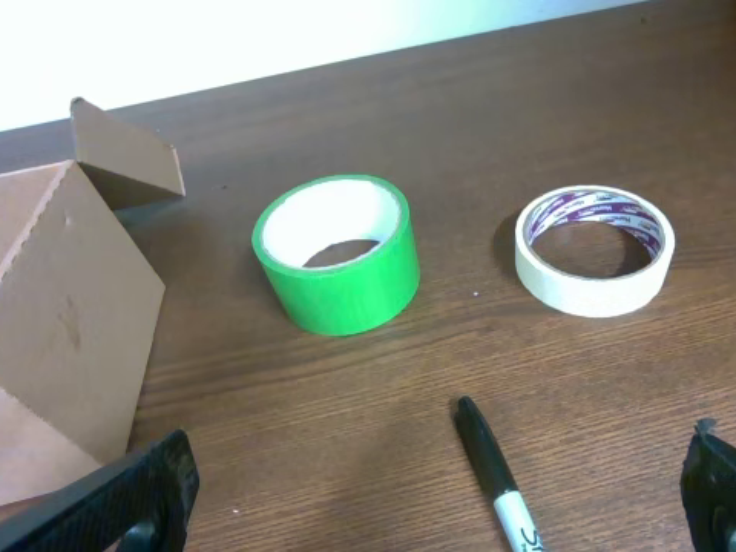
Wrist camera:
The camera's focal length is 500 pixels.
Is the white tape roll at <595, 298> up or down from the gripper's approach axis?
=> down
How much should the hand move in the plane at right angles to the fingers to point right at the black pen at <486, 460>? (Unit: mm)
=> right 20, then down 93
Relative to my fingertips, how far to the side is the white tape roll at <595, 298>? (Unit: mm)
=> right 83
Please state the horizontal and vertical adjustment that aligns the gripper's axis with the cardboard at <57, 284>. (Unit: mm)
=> left 181, then down 29
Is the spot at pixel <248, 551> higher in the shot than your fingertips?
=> no
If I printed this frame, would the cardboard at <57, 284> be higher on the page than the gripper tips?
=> yes
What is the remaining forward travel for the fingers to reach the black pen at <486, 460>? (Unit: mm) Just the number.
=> 91
